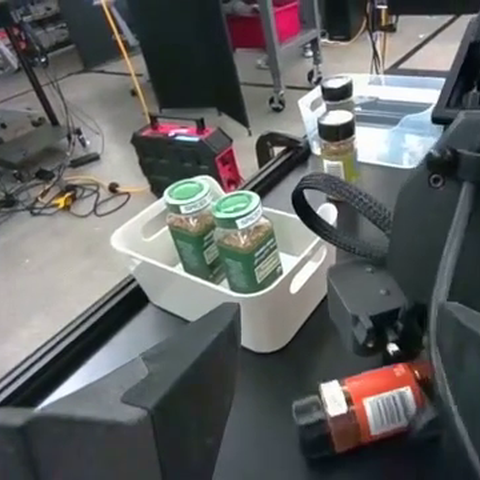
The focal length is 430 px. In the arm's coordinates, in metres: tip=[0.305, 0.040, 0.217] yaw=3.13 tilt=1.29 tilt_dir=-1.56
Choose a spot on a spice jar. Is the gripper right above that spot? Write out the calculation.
Spice jar: pixel (371, 408)
Spot straight below the gripper: below the image
Gap right in the image: about 0.019 m
Gap up in the image: about 0.086 m
Image right, in the arm's axes = (cos(yaw), sin(yaw)) = (cos(3.13), sin(3.13)) = (-1.000, 0.012)
Image up, in the arm's axes = (-sin(yaw), cos(yaw)) = (-0.012, -1.000)
Move = gap right * image right + gap up * image up = 0.019 * (-1.000, 0.012) + 0.086 * (-0.012, -1.000) = (-0.020, -0.086) m
Target = tip + move = (0.305, 0.040) + (-0.020, -0.086) = (0.285, -0.046) m
Distance to move = sqrt((-0.020)^2 + (-0.086)^2) = 0.088 m
Lined up (within 0.02 m)? 0.088 >= 0.02, so no
